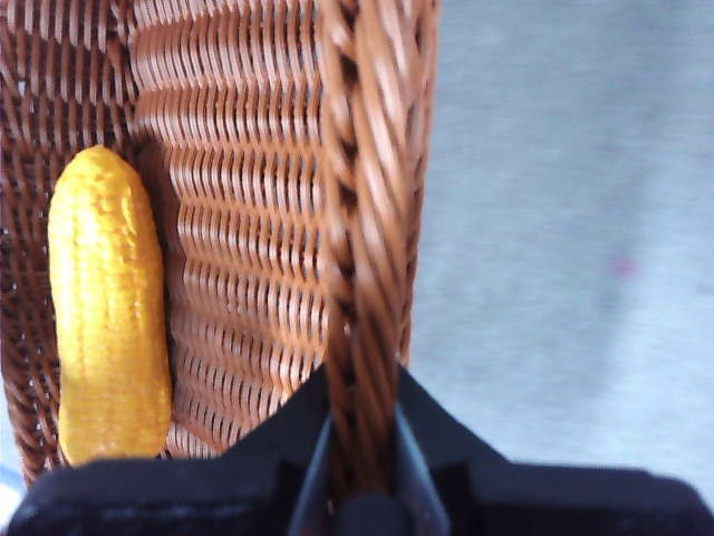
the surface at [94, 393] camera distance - 197 mm
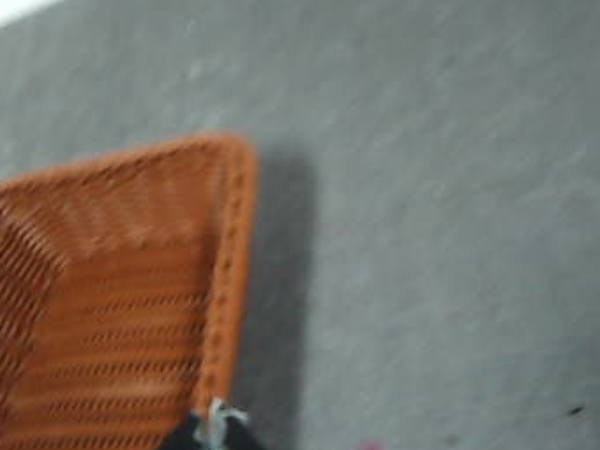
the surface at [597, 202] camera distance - 412 mm
